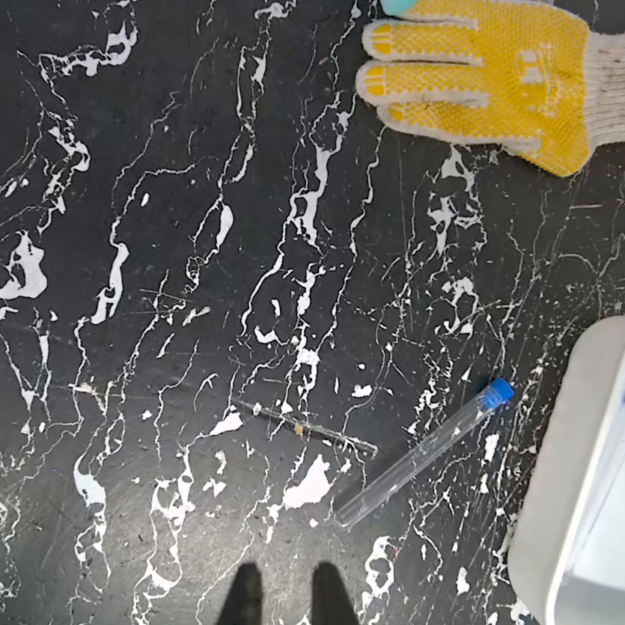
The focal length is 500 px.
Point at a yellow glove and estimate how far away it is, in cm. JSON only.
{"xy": [492, 69], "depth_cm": 35.3}
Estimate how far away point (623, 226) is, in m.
0.396
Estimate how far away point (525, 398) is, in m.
0.390
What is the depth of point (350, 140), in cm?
35.3
